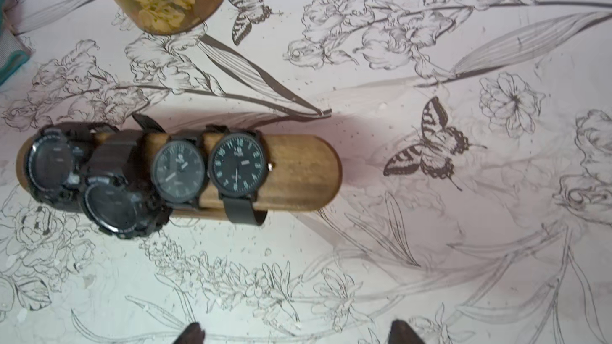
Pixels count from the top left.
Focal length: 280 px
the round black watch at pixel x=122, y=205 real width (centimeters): 4.8
